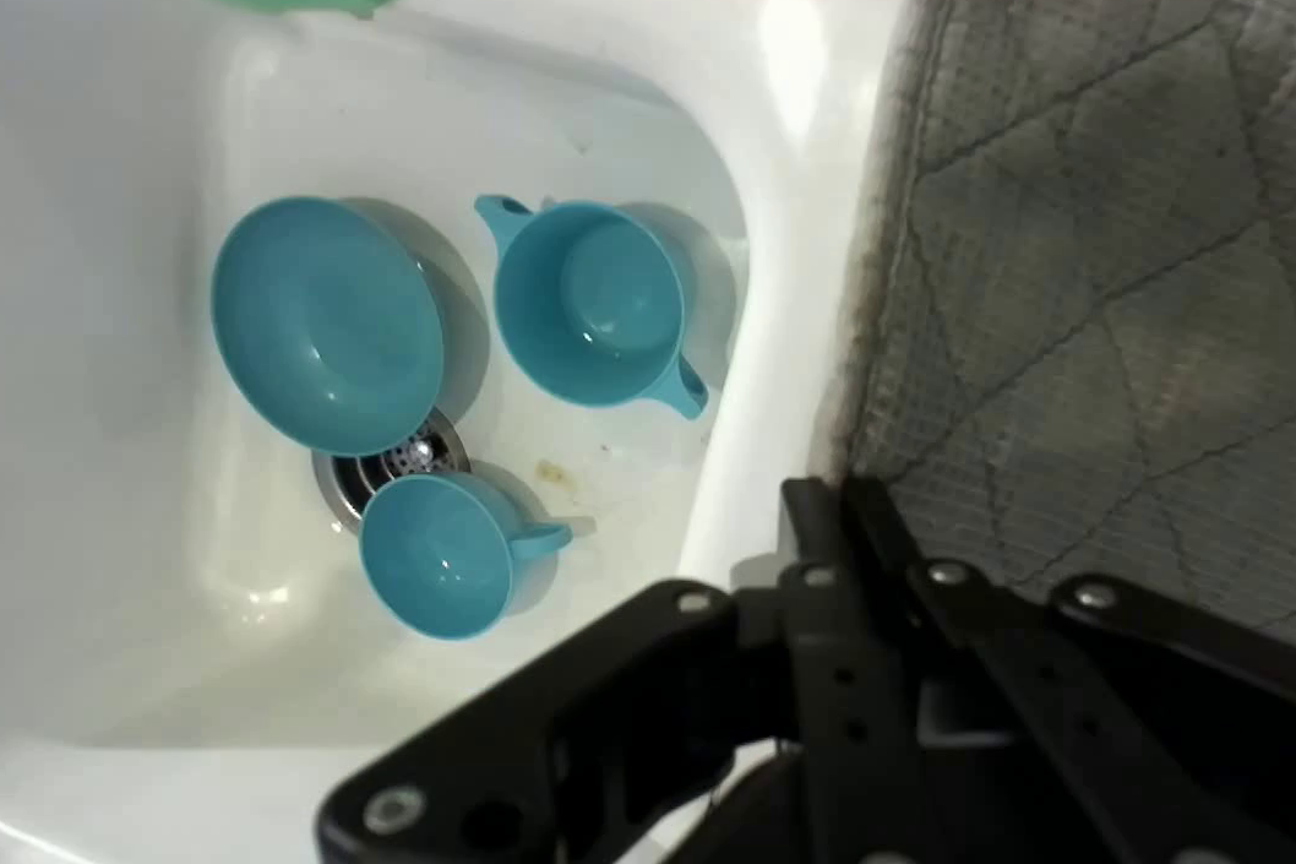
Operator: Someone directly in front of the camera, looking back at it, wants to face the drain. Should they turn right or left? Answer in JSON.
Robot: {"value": "right"}
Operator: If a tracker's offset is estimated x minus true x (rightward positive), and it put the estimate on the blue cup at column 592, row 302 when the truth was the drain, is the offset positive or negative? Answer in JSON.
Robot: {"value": "positive"}
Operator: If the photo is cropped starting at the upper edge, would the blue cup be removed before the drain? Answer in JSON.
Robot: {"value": "yes"}
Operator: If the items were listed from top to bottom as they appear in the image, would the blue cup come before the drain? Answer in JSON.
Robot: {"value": "yes"}
